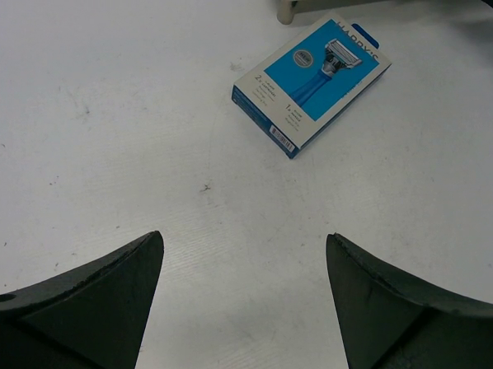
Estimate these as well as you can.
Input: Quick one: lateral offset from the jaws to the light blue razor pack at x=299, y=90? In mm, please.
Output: It's 54 millimetres to the right.
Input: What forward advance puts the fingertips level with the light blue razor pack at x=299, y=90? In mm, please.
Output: Around 275 millimetres forward.
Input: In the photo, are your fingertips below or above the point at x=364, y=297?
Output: In the photo, the fingertips are above the point at x=364, y=297.
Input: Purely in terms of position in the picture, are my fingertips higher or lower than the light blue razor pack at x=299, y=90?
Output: The fingertips are lower in the picture.
